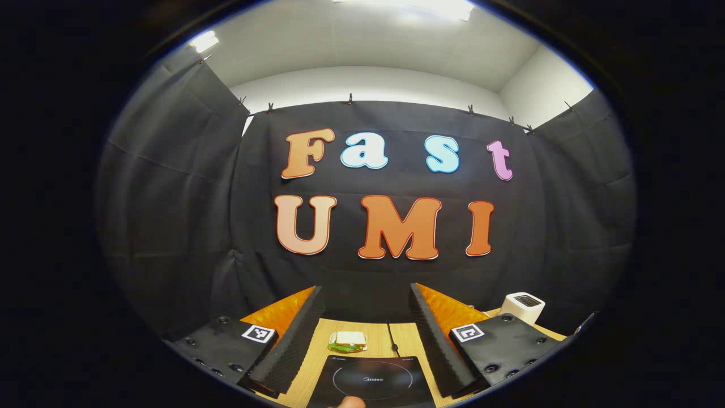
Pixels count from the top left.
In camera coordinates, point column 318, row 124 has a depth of 93 centimetres.
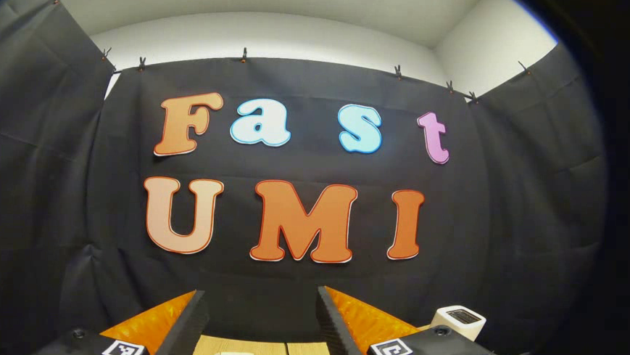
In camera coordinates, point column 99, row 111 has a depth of 71 centimetres.
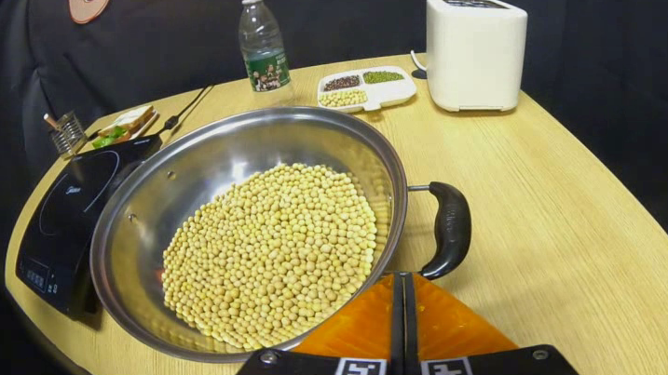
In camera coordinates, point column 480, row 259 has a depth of 20 centimetres.
